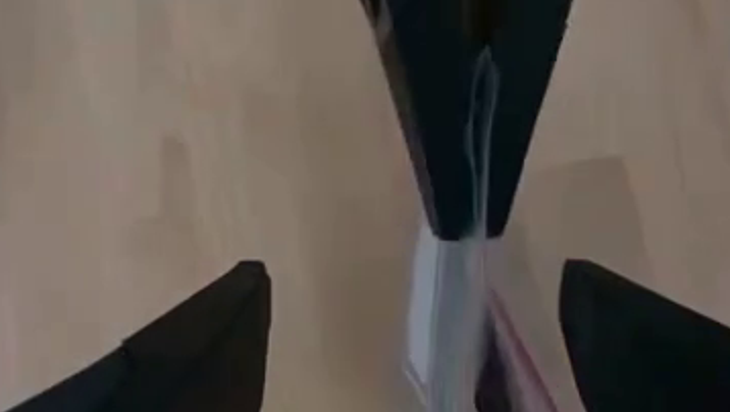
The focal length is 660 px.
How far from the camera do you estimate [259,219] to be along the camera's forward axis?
26.6cm

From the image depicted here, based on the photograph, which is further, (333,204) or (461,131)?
(333,204)

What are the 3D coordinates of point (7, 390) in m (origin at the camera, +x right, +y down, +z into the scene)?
(-0.145, 0.074, 0.269)

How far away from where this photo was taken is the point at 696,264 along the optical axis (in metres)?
0.248

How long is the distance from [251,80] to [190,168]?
0.044 m

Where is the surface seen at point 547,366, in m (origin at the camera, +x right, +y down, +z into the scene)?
(0.068, 0.060, 0.250)

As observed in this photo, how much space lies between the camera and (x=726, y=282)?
24.6cm

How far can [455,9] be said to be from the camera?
9.7 centimetres

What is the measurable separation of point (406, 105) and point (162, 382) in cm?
5.8

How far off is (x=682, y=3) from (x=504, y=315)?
0.142 m

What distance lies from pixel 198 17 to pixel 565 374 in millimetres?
206

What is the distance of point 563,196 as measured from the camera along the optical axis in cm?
25.5

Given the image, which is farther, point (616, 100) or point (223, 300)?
point (616, 100)

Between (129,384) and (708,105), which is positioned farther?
(708,105)

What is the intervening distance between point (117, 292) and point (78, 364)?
3.2 centimetres

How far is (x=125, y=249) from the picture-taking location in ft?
0.885

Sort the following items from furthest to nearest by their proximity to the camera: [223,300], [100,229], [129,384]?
[100,229]
[223,300]
[129,384]

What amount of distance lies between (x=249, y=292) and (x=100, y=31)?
229 millimetres

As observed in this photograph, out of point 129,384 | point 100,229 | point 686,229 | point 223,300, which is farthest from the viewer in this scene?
point 100,229

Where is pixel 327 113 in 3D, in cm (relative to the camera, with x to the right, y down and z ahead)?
(-1.5, -3.8, 26.7)

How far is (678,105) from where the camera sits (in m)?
0.254

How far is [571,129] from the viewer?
0.257 metres

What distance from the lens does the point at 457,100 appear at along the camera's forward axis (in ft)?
0.334
